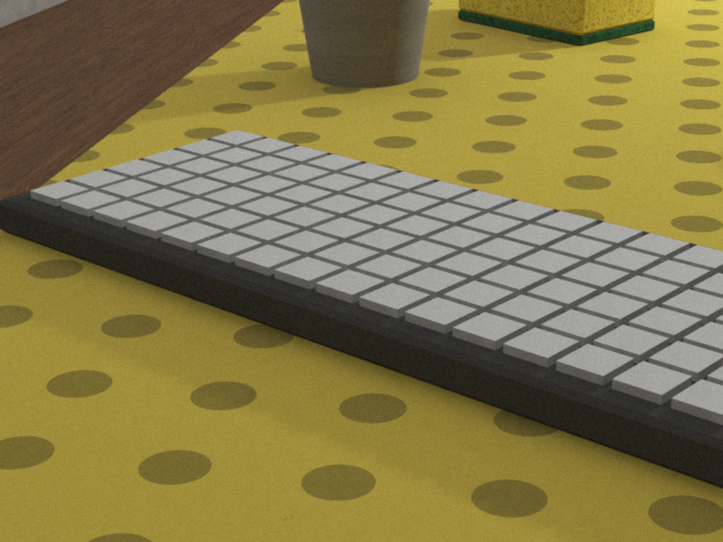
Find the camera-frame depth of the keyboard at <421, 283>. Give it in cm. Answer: 50.3 cm
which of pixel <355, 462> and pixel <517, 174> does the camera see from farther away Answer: Pixel <517, 174>
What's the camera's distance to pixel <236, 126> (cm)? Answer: 74.5 cm
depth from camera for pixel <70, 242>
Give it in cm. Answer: 57.4 cm
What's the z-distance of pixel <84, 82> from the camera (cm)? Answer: 405.8 cm
